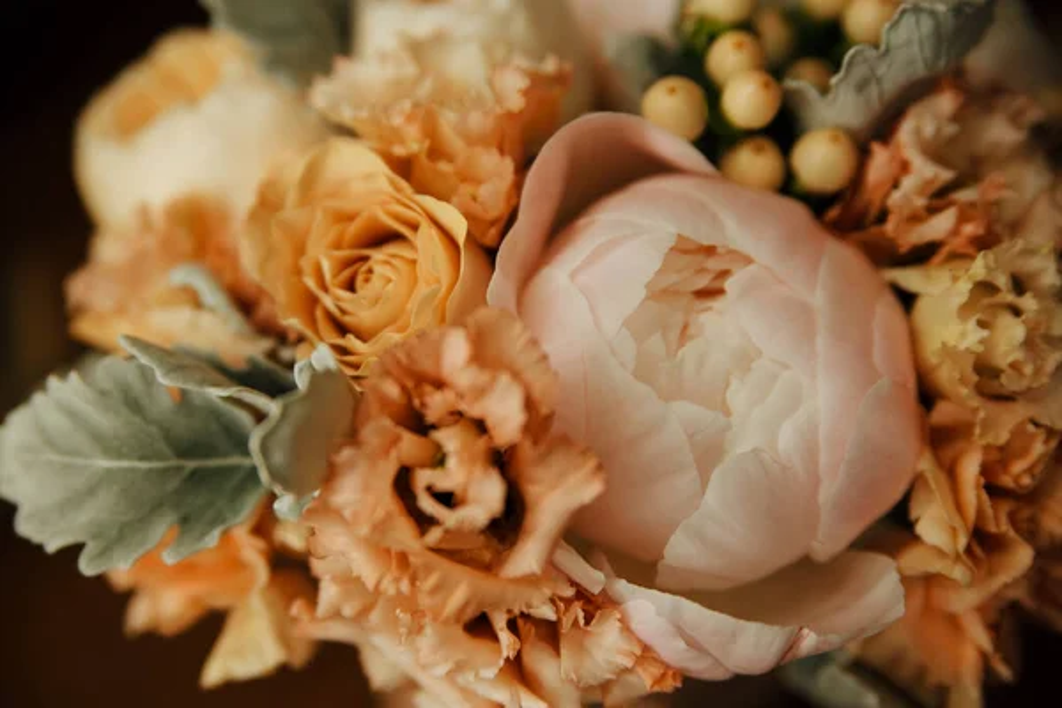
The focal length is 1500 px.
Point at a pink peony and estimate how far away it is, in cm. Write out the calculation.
Pixel: (717, 397)
Endpoints: (606, 115), (818, 652)
Size in the image = √((818 - 606)² + (652 - 115)²) = 577 px
Physical size ≈ 10.6 cm
Distance from the camera = focal length · physical size / size in the image = 1500 · 10.6 / 577 = 27.6 cm
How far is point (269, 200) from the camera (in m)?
0.300
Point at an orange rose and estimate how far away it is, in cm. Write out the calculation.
Pixel: (360, 253)
Endpoints: (259, 200), (469, 310)
Size in the image = √((469 - 259)² + (310 - 200)²) = 237 px
Physical size ≈ 4.6 cm
Distance from the camera = focal length · physical size / size in the image = 1500 · 4.6 / 237 = 29.1 cm
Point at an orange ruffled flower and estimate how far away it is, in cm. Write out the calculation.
Pixel: (452, 119)
Endpoints: (319, 80), (537, 146)
Size in the image = √((537 - 319)² + (146 - 80)²) = 228 px
Physical size ≈ 4.4 cm
Distance from the camera = focal length · physical size / size in the image = 1500 · 4.4 / 228 = 28.9 cm
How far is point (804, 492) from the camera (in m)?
0.271
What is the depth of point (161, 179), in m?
0.347
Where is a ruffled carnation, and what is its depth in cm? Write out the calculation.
Pixel: (466, 533)
Endpoints: (413, 338), (512, 700)
Size in the image = √((512 - 413)² + (700 - 338)²) = 375 px
Physical size ≈ 6.3 cm
Distance from the camera = focal length · physical size / size in the image = 1500 · 6.3 / 375 = 25.2 cm
